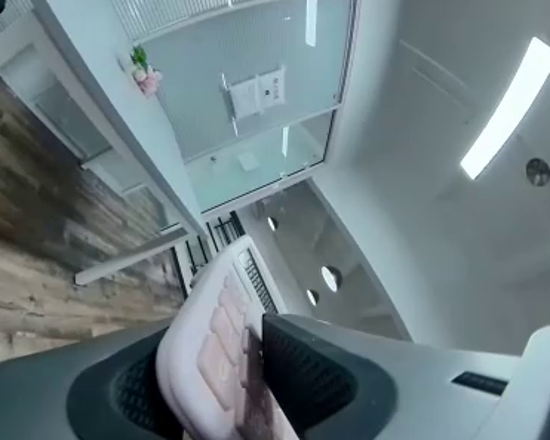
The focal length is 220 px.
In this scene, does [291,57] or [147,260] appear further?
[147,260]

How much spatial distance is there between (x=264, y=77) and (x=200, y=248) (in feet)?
9.26

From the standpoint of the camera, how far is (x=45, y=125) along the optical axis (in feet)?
3.08

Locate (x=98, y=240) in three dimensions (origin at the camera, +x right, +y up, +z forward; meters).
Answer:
(-1.219, -0.161, 1.263)

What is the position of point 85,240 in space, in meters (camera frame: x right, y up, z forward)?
(-1.190, -0.148, 1.106)

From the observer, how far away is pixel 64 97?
0.93m

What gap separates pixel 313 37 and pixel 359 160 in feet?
7.11

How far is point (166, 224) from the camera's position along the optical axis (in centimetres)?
283.7

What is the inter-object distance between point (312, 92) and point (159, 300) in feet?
8.10

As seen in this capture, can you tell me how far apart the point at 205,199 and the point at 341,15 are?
7.714 feet

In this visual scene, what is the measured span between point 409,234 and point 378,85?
6.231 ft

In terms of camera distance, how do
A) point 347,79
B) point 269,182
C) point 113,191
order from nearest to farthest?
point 113,191
point 347,79
point 269,182

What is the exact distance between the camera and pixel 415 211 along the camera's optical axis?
3.00m

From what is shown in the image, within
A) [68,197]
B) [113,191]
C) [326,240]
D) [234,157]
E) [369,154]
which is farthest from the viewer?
[326,240]

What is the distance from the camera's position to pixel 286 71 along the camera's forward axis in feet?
5.38

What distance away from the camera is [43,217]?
0.79 m

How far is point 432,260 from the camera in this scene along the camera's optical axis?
2.78 m

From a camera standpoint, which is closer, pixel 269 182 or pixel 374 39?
pixel 374 39

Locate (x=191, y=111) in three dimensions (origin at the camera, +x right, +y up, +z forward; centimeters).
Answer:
(-61.7, 84.5, 153.5)

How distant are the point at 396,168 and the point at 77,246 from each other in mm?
3622

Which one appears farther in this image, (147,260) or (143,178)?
(147,260)

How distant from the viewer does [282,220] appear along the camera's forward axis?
476.8cm

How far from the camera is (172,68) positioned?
3.897ft
